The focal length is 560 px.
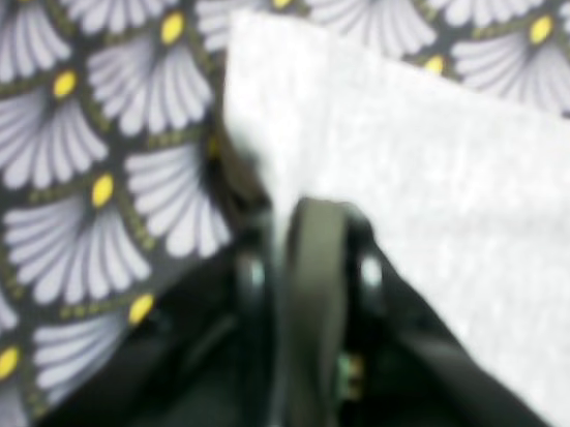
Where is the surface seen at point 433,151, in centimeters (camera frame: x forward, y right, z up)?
(11.8, 3.1, 1.3)

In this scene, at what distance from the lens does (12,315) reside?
0.370 ft

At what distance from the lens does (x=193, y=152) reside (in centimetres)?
12.4

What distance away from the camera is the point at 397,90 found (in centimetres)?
12.4

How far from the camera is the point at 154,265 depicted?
0.379ft

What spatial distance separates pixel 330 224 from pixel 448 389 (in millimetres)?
38

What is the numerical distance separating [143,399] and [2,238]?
68 millimetres

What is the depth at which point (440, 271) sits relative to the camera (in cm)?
11.1

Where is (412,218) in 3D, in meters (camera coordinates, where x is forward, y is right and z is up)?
(0.114, 0.026, -0.001)

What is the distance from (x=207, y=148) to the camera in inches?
4.89

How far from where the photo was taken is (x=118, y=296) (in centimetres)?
11.3

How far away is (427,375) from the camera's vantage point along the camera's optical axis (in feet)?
0.242

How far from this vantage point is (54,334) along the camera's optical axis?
0.365 ft

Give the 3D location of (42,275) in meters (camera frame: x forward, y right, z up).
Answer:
(0.115, -0.050, -0.013)
